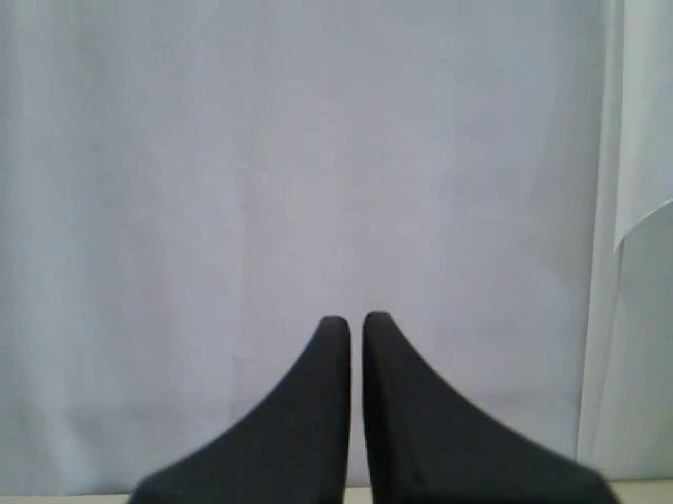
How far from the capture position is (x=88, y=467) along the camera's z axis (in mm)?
716

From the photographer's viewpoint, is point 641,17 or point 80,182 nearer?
point 641,17

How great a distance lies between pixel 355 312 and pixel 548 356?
263 millimetres

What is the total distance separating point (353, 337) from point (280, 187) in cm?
22.3

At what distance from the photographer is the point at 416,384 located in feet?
0.272

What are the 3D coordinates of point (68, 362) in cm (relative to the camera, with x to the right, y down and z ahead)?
(-35.8, 17.7, 70.3)

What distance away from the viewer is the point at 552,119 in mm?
667

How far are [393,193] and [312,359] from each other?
594 millimetres

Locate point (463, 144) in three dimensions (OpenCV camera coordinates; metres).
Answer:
(0.165, -0.112, 0.671)

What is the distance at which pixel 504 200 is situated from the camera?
678 mm

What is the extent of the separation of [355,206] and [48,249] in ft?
1.338

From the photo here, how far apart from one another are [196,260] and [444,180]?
34.3 cm

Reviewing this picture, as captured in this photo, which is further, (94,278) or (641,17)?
(94,278)

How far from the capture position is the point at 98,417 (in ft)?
2.327

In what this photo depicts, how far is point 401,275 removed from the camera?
689 millimetres

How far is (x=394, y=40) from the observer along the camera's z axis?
65.9cm

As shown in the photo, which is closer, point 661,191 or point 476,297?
point 661,191

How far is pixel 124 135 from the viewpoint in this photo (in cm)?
67.2

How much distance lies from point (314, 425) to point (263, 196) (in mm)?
619

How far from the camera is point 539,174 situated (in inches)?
26.56

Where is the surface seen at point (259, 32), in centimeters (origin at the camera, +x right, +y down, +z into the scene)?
(-9.6, -25.2, 65.9)
